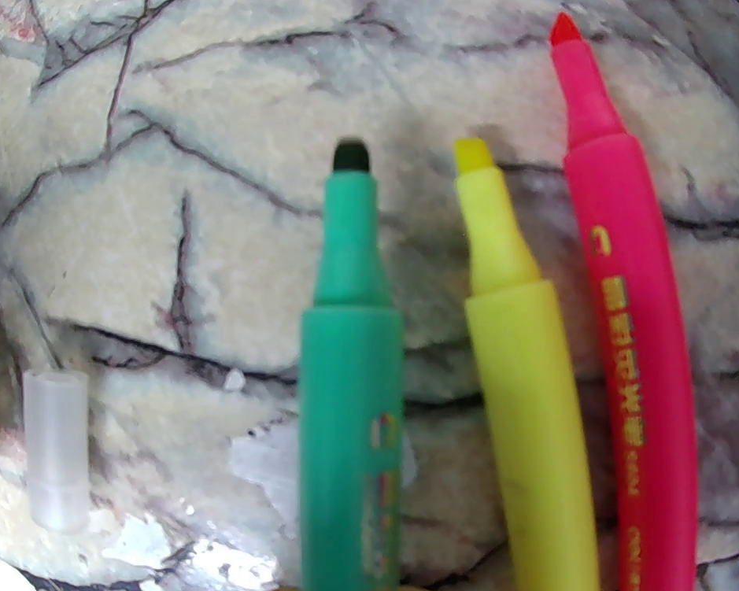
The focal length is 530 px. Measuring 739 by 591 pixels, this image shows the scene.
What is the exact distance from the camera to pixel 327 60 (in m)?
0.097

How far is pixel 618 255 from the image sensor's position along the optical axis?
7.5 cm

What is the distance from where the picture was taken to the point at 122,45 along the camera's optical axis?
0.108 metres

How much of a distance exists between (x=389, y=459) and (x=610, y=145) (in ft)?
0.189

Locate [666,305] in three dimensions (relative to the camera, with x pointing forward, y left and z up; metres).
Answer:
(0.072, -0.046, -0.001)

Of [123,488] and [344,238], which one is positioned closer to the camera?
[344,238]

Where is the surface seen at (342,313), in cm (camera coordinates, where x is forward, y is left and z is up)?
(6.4, 0.3, -0.2)

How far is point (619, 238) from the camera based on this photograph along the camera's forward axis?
0.244 feet

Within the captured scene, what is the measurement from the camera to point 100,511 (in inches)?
4.14

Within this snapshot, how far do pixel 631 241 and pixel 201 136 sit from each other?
0.275ft

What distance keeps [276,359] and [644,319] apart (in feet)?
0.213

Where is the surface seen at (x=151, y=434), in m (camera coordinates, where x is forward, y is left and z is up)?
(0.103, 0.046, -0.029)

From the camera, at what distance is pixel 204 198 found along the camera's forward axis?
0.101m

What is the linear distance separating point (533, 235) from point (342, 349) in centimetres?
4.4

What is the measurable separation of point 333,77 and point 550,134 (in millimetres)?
43

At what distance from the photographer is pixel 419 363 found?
0.304 feet

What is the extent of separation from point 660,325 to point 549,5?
0.065 metres

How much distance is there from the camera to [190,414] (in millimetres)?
101

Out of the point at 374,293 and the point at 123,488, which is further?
the point at 123,488

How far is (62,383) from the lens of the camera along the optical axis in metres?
0.104
